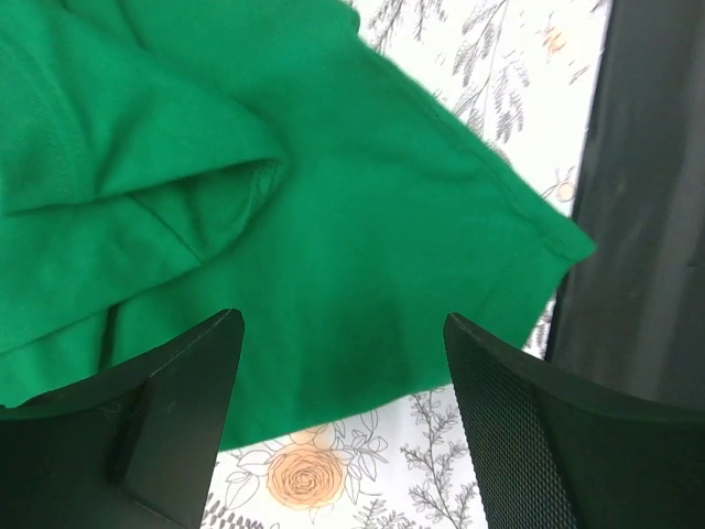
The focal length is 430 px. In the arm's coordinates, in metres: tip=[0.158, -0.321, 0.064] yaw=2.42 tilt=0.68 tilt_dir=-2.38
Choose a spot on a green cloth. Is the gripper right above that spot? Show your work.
Green cloth: at (209, 157)
Where the gripper would land: (333, 285)
Offset right in the image ≈ -0.047 m
Offset up in the image ≈ 0.055 m
Image right, in the arm's axes = (cos(yaw), sin(yaw)) = (cos(2.42), sin(2.42)) = (-0.751, 0.661)
Image up, in the arm's axes = (-sin(yaw), cos(yaw)) = (-0.661, -0.751)
Move = offset right · image right + offset up · image up = -0.047 · (-0.751, 0.661) + 0.055 · (-0.661, -0.751) = (-0.001, -0.072) m
Goal = tip + move = (0.158, -0.321) + (-0.001, -0.072) = (0.157, -0.393) m
Length of the move = √((-0.001)² + (-0.072)²) = 0.072 m
Lined up (within 0.02 m)? 0.072 ≥ 0.02, so no
